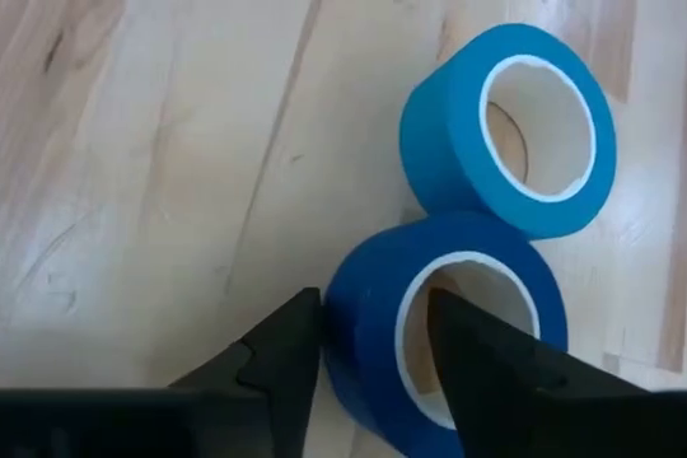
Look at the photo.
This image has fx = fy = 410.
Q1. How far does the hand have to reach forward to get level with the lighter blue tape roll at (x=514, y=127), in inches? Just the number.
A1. 1.8

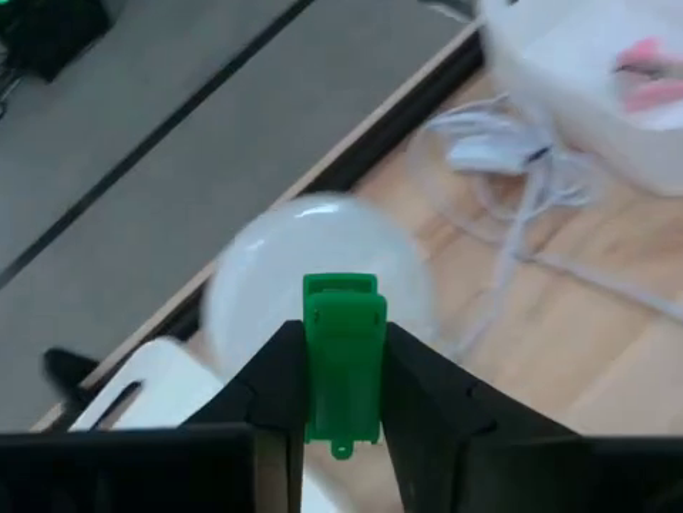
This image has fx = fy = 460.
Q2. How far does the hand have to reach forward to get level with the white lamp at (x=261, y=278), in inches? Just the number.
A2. 2.9

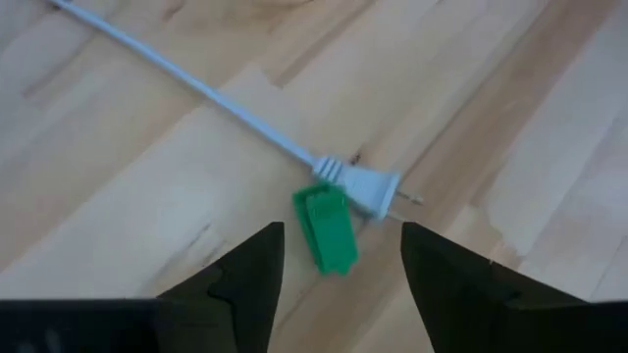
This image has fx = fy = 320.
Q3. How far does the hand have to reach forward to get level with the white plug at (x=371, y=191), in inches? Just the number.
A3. 1.5

